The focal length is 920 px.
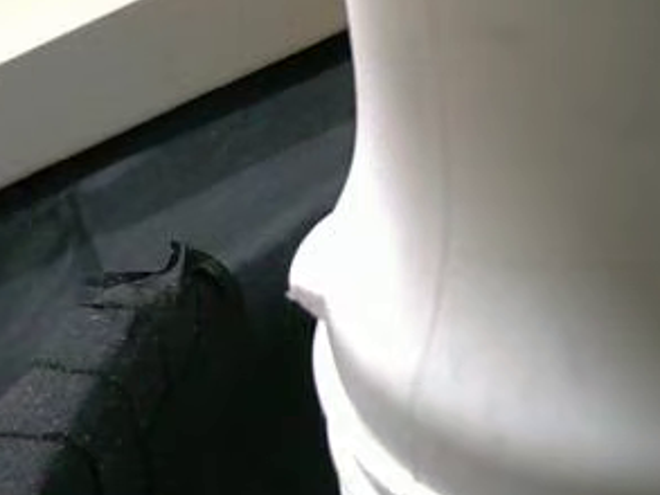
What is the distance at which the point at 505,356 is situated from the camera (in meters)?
0.056

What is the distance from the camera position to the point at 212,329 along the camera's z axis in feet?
0.312

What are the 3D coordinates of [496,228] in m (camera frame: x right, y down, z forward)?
(0.010, -0.001, 0.055)

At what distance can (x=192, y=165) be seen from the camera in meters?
0.221

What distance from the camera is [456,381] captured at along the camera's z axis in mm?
58

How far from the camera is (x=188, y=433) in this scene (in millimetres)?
88

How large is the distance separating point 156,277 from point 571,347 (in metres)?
0.048

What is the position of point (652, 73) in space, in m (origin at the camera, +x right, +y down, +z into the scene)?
(0.017, -0.009, 0.047)

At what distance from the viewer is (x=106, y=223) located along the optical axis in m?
0.220

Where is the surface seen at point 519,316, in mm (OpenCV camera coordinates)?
(12, 4, 55)

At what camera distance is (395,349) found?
0.201 feet

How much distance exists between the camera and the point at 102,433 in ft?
0.241

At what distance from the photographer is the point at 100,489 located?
0.239ft
